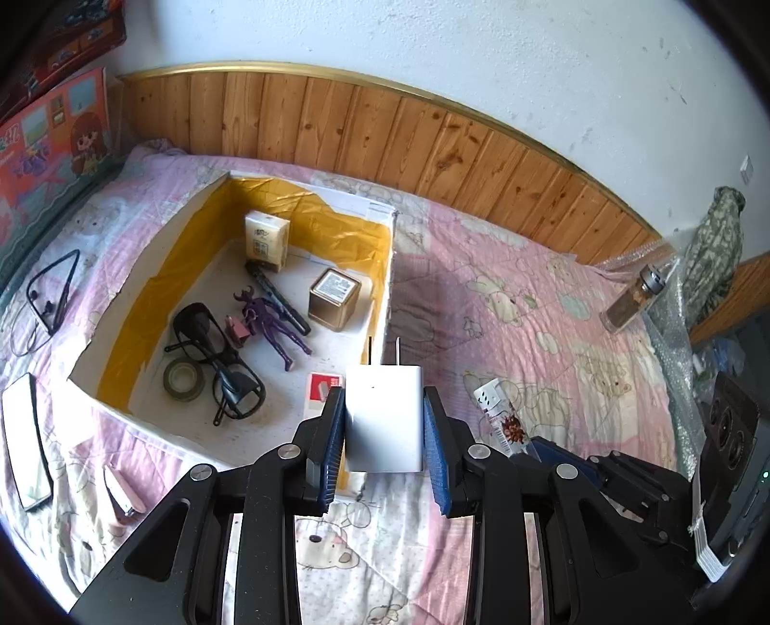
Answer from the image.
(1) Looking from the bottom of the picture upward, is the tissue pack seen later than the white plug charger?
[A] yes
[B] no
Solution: [A]
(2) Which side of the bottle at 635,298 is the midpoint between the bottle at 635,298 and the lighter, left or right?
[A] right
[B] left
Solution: [B]
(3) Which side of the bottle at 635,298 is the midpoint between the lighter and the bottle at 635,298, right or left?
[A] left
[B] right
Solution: [A]
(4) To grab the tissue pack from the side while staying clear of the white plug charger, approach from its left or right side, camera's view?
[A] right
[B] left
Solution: [B]
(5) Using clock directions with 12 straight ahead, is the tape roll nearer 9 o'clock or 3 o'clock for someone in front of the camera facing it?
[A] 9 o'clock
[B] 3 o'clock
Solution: [B]
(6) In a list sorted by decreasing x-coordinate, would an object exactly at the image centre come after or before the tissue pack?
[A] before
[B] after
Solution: [A]
